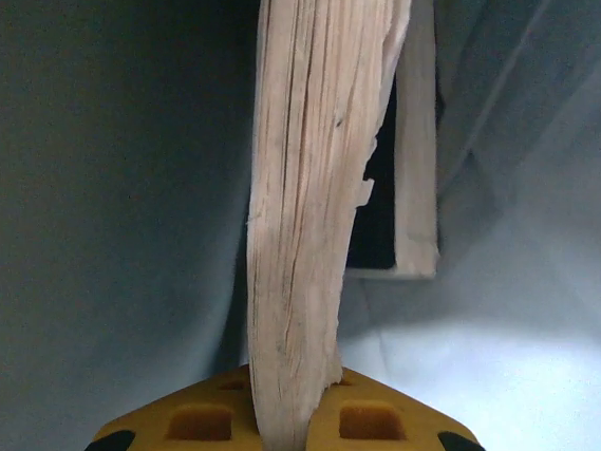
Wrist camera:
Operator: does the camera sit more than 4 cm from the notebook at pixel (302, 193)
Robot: Yes
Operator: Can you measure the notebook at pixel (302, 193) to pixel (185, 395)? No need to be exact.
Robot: The distance is about 4 cm.
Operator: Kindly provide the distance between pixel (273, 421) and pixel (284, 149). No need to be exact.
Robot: My estimate is 4 cm.
